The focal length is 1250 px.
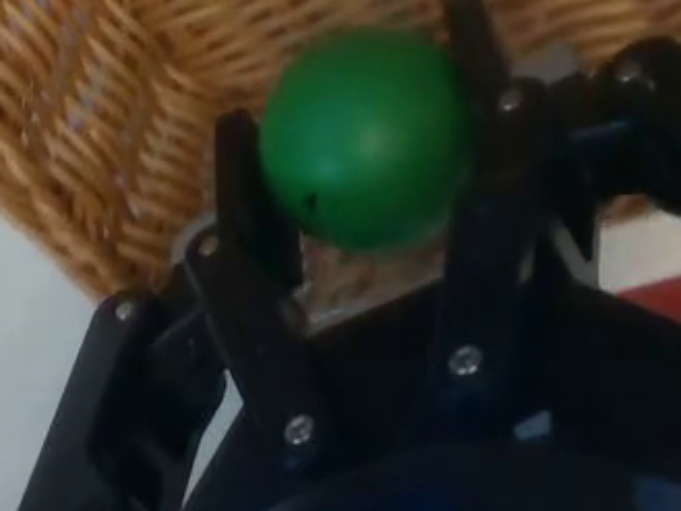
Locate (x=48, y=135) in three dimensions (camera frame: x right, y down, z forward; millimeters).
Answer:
(-66, -27, 279)

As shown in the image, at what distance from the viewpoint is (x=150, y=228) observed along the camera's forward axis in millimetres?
296

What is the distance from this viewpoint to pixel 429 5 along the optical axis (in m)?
0.289

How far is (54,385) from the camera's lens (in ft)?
1.301

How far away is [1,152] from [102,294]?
0.139 feet

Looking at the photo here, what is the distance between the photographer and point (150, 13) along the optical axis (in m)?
0.297

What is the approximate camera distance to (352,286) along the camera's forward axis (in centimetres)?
28.3

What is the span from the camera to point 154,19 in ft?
0.975

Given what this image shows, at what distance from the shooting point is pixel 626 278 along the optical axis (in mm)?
343

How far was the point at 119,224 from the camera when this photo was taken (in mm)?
291

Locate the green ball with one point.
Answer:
(365, 137)

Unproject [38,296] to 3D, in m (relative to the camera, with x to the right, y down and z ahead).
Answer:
(-0.091, 0.012, 0.375)

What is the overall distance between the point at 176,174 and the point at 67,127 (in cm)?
3.1
